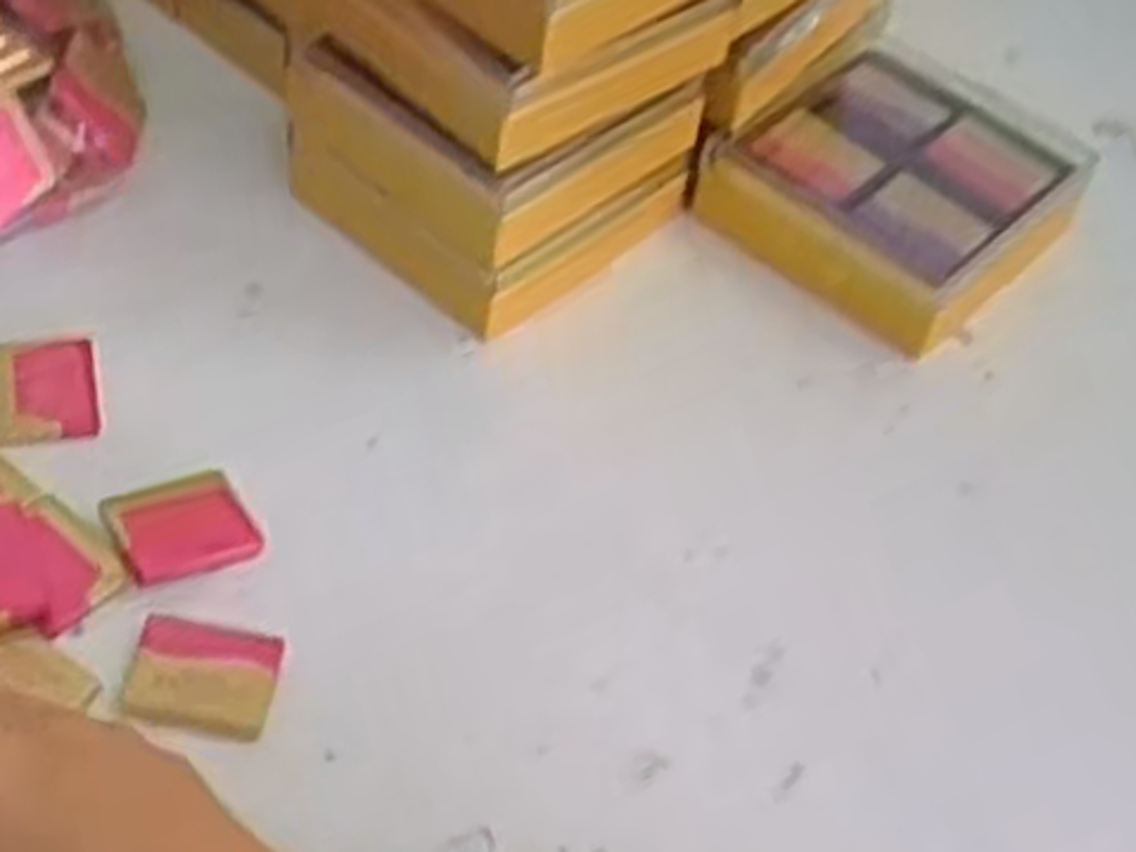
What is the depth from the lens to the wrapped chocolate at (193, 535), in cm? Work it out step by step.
Edges: (114, 545), (247, 509)
Real size across the view ≈ 4.0 cm
Size in pixels = √((247 - 114)² + (545 - 509)²) = 138 px
Focal length ≈ 1710 px
Depth = focal length · real size / size in pixels = 1710 · 4.0 / 138 = 49.6 cm
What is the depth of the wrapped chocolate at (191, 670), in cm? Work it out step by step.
Edges: (128, 664), (276, 694)
Real size across the view ≈ 4.1 cm
Size in pixels = √((276 - 128)² + (694 - 664)²) = 151 px
Depth = focal length · real size / size in pixels = 1710 · 4.1 / 151 = 46.4 cm
